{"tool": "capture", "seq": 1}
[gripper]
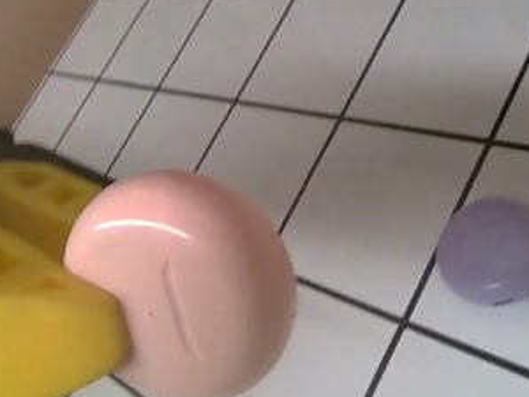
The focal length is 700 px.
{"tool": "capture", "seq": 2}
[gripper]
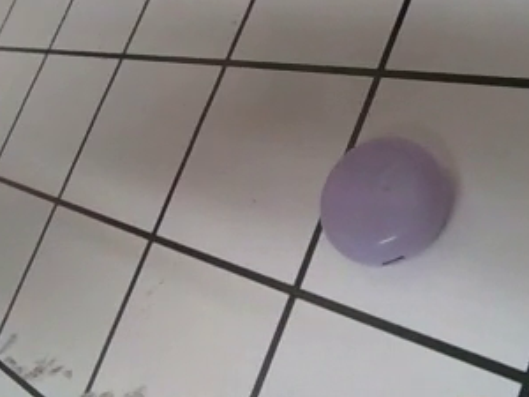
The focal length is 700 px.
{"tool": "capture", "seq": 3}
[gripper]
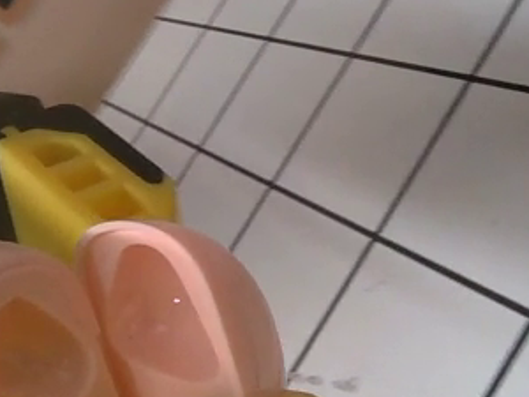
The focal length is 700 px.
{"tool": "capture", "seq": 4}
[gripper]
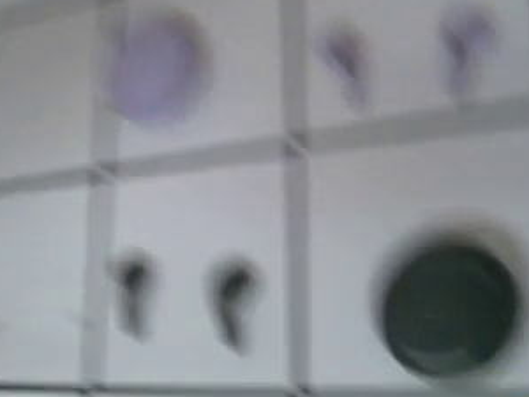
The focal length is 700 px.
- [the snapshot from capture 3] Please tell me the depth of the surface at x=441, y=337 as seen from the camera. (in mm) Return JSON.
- {"answer_mm": 319}
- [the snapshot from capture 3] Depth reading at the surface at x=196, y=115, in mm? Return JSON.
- {"answer_mm": 556}
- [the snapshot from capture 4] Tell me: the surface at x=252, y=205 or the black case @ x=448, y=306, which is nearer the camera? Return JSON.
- {"answer": "black case @ x=448, y=306"}
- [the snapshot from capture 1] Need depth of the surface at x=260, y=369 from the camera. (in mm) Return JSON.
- {"answer_mm": 135}
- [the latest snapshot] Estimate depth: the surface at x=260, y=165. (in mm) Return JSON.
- {"answer_mm": 296}
